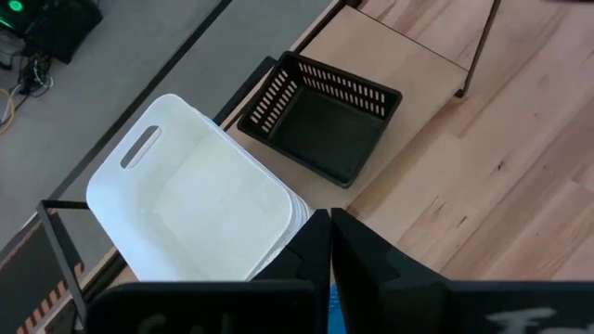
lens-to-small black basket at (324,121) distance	38 cm
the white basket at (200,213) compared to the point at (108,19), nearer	the white basket at (200,213)
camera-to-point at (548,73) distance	35 cm
